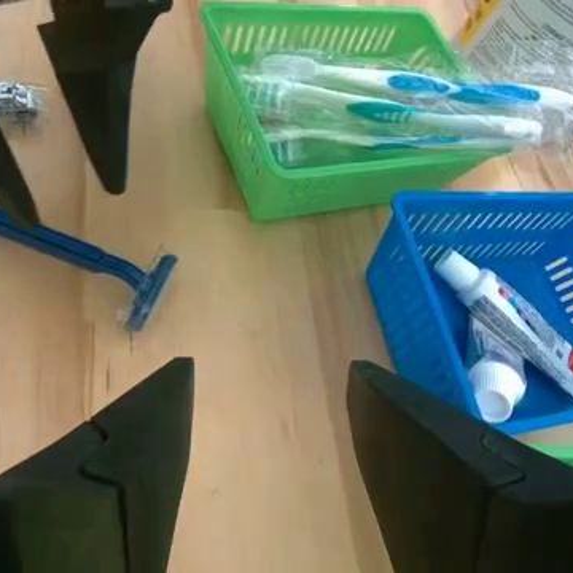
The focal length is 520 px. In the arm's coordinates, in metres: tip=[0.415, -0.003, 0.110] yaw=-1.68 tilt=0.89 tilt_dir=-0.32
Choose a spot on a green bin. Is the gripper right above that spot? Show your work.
Green bin: at (277, 183)
Where the gripper would land: (184, 470)
Offset right in the picture ≈ 0.028 m
Offset up in the picture ≈ 0.117 m
Picture right, in the arm's axes = (cos(yaw), sin(yaw)) = (cos(-1.68), sin(-1.68)) = (-0.109, -0.994)
Picture up, in the arm's axes = (-sin(yaw), cos(yaw)) = (0.994, -0.109)
Move = offset right × picture right + offset up × picture up = 0.028 × (-0.109, -0.994) + 0.117 × (0.994, -0.109) = (0.113, -0.041) m
Goal = tip + move = (0.415, -0.003) + (0.113, -0.041) = (0.528, -0.044) m
Length of the move = √(0.113² + (-0.041)²) = 0.120 m
Lined up (within 0.02 m)? 0.120 ≥ 0.02, so no
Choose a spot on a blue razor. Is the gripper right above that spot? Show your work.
Blue razor: at (48, 245)
Where the gripper would land: (184, 470)
Offset right in the picture ≈ -0.067 m
Offset up in the picture ≈ 0.089 m
Picture right, in the arm's axes = (cos(yaw), sin(yaw)) = (cos(-1.68), sin(-1.68)) = (-0.109, -0.994)
Picture up, in the arm's axes = (-sin(yaw), cos(yaw)) = (0.994, -0.109)
Move = offset right × picture right + offset up × picture up = -0.067 × (-0.109, -0.994) + 0.089 × (0.994, -0.109) = (0.096, 0.057) m
Goal = tip + move = (0.415, -0.003) + (0.096, 0.057) = (0.511, 0.054) m
Length of the move = √(0.096² + 0.057²) = 0.112 m
Lined up (within 0.02 m)? 0.112 ≥ 0.02, so no
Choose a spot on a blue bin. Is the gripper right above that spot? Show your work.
Blue bin: at (572, 303)
Where the gripper would land: (184, 470)
Offset right in the picture ≈ 0.224 m
Offset up in the picture ≈ 0.101 m
Picture right, in the arm's axes = (cos(yaw), sin(yaw)) = (cos(-1.68), sin(-1.68)) = (-0.109, -0.994)
Picture up, in the arm's axes = (-sin(yaw), cos(yaw)) = (0.994, -0.109)
Move = offset right × picture right + offset up × picture up = 0.224 × (-0.109, -0.994) + 0.101 × (0.994, -0.109) = (0.076, -0.234) m
Goal = tip + move = (0.415, -0.003) + (0.076, -0.234) = (0.491, -0.237) m
Length of the move = √(0.076² + (-0.234)²) = 0.246 m
Lined up (within 0.02 m)? 0.246 ≥ 0.02, so no
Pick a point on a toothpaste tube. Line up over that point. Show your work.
Toothpaste tube: at (508, 336)
Where the gripper would land: (184, 470)
Offset right in the picture ≈ 0.171 m
Offset up in the picture ≈ 0.074 m
Picture right, in the arm's axes = (cos(yaw), sin(yaw)) = (cos(-1.68), sin(-1.68)) = (-0.109, -0.994)
Picture up, in the arm's axes = (-sin(yaw), cos(yaw)) = (0.994, -0.109)
Move = offset right × picture right + offset up × picture up = 0.171 × (-0.109, -0.994) + 0.074 × (0.994, -0.109) = (0.055, -0.178) m
Goal = tip + move = (0.415, -0.003) + (0.055, -0.178) = (0.470, -0.181) m
Length of the move = √(0.055² + (-0.178)²) = 0.186 m
Lined up before the move (within 0.02 m)? 0.186 ≥ 0.02, so no
